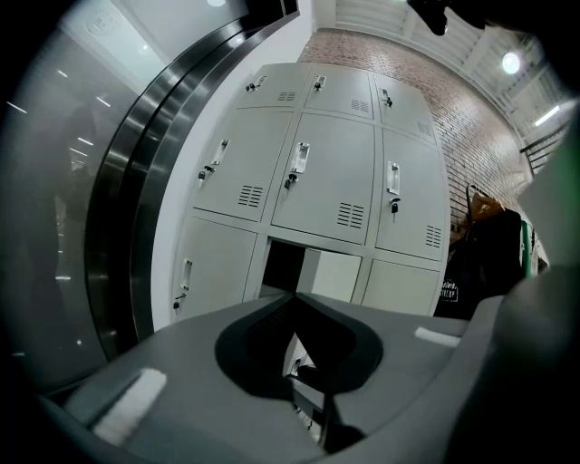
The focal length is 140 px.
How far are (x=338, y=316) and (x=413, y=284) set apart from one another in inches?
16.32

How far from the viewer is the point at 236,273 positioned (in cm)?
36.8

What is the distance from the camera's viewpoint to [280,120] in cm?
40.2

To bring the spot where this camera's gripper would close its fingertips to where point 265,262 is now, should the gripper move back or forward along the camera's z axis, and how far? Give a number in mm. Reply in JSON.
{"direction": "forward", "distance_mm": 261}

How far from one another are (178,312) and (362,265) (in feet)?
2.11

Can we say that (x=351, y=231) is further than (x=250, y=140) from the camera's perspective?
No

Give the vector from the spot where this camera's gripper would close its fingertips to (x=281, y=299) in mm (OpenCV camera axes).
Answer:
(-15, -3, -16)

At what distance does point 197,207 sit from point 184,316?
39.9 centimetres

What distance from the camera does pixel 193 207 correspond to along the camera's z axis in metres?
0.41

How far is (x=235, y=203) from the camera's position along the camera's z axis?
38.9 cm

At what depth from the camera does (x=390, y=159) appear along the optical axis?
1.129 feet

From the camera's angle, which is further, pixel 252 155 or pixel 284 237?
pixel 252 155

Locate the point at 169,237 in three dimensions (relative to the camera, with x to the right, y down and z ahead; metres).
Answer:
(-0.411, 0.024, 0.378)

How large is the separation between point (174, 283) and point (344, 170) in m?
0.68

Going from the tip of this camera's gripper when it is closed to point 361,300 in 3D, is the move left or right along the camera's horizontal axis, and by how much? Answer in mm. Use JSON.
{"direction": "right", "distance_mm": 180}

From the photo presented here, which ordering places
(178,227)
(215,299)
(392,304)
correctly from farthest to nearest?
(178,227)
(215,299)
(392,304)

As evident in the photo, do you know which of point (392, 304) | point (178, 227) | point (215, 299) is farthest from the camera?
point (178, 227)

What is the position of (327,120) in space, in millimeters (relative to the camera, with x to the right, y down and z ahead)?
(125, -372, 381)

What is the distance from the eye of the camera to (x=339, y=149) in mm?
367

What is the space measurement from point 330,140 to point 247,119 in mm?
321

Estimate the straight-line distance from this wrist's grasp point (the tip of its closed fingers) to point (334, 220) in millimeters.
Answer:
274

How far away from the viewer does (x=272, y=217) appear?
14.59 inches

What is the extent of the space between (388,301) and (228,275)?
1.508 feet

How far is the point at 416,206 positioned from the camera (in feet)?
1.05

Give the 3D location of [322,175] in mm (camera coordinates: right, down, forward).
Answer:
(89, -157, 365)

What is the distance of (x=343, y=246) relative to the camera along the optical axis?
0.34 meters

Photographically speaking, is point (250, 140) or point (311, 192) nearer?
point (311, 192)
